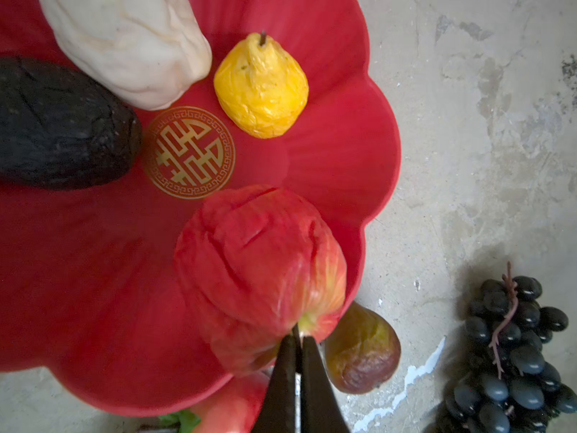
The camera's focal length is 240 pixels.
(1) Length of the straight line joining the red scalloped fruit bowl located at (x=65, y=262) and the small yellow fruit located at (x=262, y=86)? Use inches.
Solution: 5.5in
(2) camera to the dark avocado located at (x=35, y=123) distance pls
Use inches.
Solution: 4.2in
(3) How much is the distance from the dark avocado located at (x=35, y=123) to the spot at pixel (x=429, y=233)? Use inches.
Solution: 10.2in
